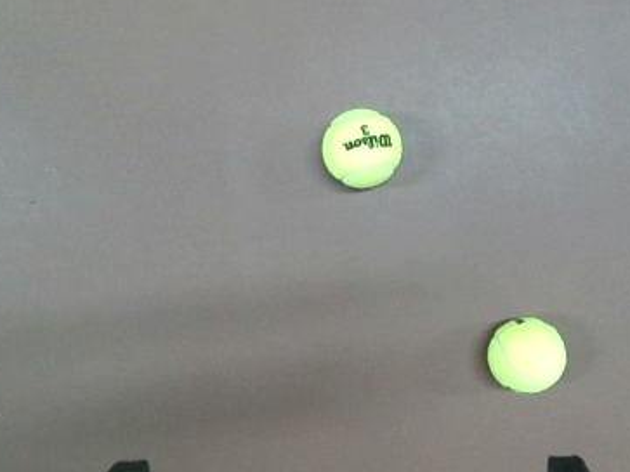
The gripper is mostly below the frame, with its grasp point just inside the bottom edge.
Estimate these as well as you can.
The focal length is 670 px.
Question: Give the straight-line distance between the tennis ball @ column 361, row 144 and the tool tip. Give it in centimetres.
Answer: 41.2 centimetres, roughly.

